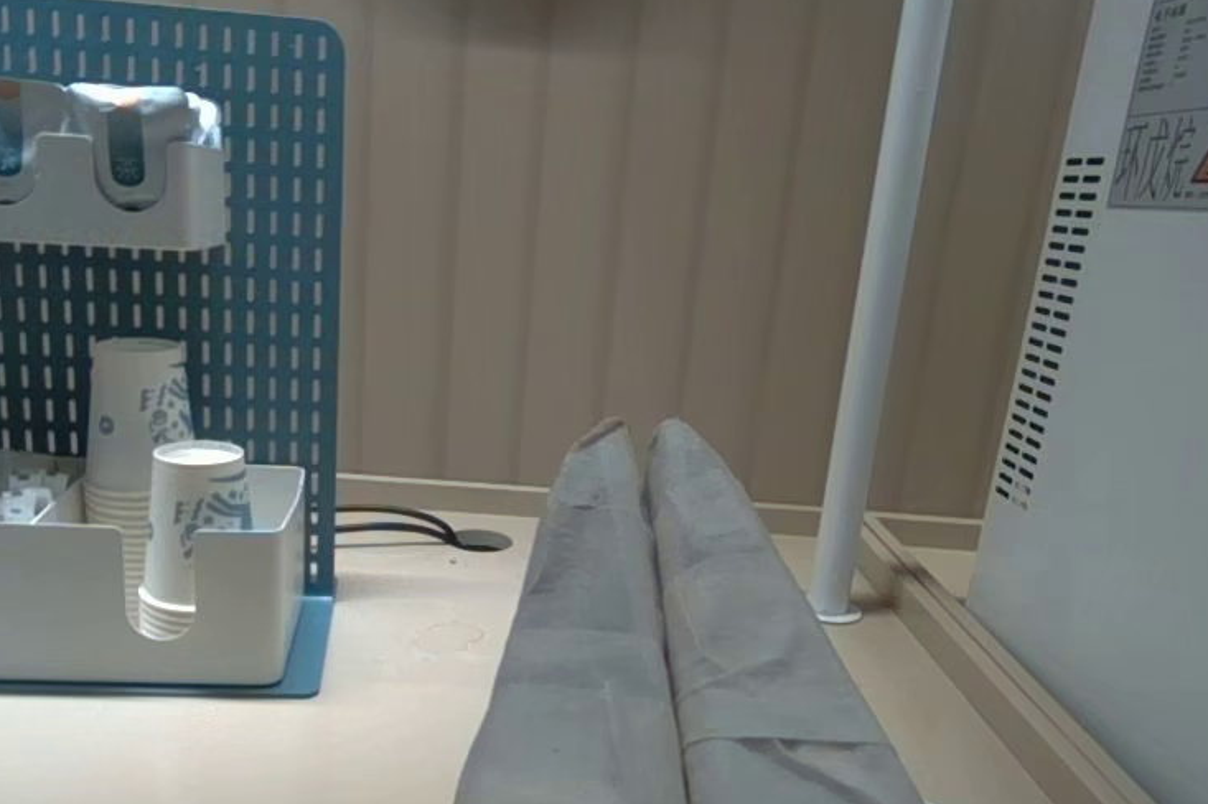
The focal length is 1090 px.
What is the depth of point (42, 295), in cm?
70.0
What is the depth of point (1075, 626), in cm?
67.7
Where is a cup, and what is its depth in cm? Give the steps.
Location: (140, 366)
Opposite edges: (137, 496), (144, 338)
Apparent size = sqrt((144 - 137)^2 + (496 - 338)^2) = 158 px
Actual size ≈ 9.7 cm
Depth = focal length * actual size / apparent size = 1090 * 9.7 / 158 = 66.9 cm
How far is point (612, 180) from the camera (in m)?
0.95
